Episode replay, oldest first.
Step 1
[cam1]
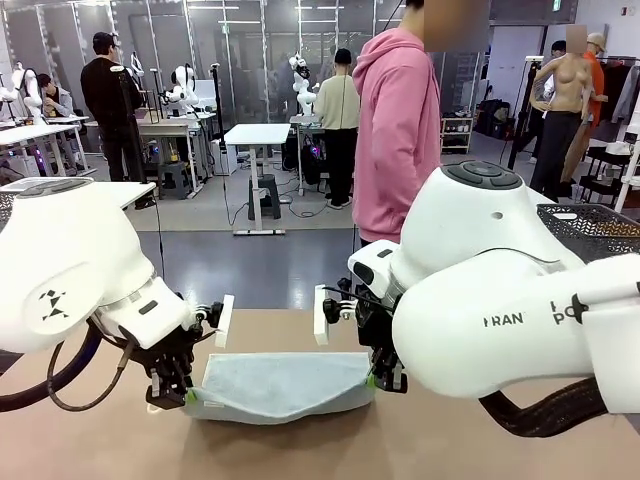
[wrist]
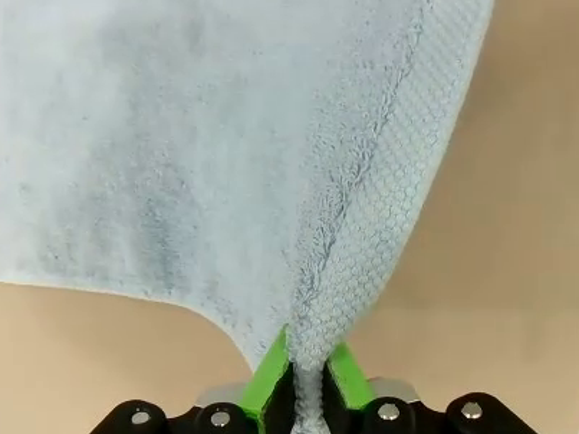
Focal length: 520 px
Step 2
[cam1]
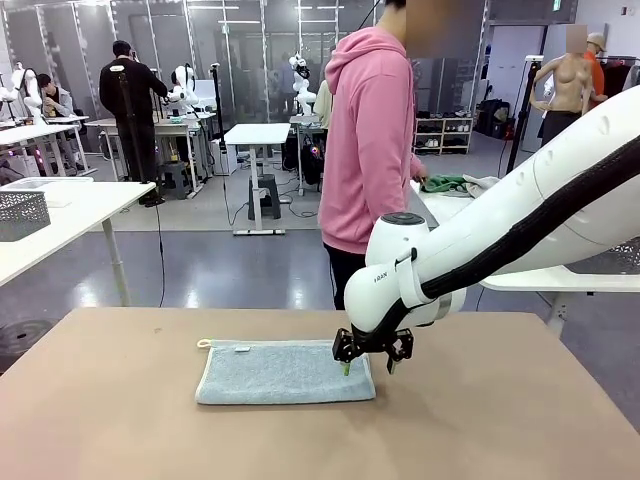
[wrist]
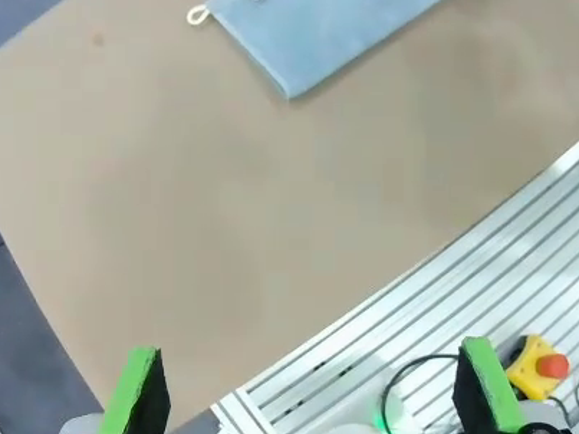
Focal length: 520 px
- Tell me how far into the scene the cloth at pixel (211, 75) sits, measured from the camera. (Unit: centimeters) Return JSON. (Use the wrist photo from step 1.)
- {"estimate_cm": 26.0}
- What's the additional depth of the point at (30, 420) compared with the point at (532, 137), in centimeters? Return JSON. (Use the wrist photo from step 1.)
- {"estimate_cm": 9.1}
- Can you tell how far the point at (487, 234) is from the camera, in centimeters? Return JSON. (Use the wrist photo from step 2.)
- {"estimate_cm": 77.2}
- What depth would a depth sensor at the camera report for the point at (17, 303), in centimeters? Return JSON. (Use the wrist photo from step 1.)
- {"estimate_cm": 31.3}
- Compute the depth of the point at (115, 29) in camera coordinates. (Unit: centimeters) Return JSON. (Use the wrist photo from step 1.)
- {"estimate_cm": 26.6}
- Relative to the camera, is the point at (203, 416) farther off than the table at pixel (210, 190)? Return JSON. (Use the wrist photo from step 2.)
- {"estimate": true}
